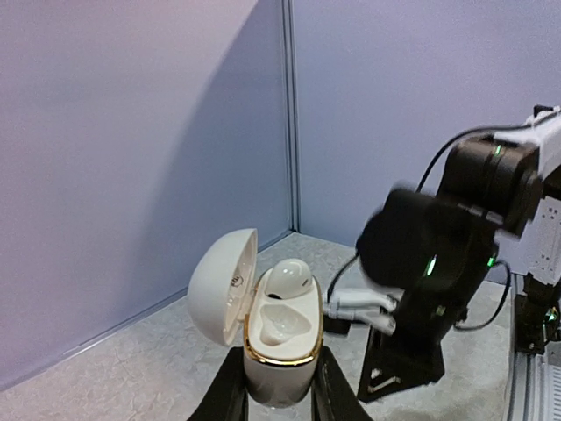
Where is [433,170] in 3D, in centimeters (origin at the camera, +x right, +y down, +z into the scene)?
(41.4, -9.4, 71.7)

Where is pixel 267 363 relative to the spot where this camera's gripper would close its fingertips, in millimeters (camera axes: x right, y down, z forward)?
(-3, -12, -24)

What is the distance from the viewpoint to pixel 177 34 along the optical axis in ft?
1.885

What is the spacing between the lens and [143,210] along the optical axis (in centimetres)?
60.3

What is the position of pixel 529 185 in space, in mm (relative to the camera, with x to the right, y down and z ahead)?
(178, -15, 159)

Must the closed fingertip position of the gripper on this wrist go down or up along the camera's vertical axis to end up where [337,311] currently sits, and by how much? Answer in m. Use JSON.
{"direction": "down", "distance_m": 0.041}

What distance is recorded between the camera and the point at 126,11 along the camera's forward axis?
0.466 m

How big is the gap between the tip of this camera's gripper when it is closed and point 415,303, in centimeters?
17.5

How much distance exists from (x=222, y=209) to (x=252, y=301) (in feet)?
2.339

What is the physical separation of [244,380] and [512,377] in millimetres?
560

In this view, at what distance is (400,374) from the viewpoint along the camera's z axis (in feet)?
0.695

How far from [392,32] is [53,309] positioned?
1032 millimetres

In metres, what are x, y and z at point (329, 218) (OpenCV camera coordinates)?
(0.171, 0.043, 0.987)

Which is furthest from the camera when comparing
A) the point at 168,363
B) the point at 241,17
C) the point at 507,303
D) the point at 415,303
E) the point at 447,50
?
the point at 241,17

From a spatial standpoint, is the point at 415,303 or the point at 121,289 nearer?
the point at 415,303

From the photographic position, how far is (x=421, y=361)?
7.91 inches

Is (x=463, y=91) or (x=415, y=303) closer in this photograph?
(x=415, y=303)

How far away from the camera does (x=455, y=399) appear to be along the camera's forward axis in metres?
0.348

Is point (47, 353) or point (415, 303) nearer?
point (415, 303)

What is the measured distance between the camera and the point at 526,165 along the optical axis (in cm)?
16.5

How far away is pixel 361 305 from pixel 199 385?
0.346 metres

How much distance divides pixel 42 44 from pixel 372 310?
0.639m

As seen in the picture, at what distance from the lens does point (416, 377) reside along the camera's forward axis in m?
0.205

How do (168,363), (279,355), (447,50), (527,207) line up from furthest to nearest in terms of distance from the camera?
(447,50) > (168,363) > (527,207) > (279,355)

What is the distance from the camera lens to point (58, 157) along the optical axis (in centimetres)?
43.7

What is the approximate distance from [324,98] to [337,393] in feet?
2.927

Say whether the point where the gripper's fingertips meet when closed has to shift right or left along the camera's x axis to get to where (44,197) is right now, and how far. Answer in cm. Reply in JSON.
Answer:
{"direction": "left", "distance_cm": 42.3}
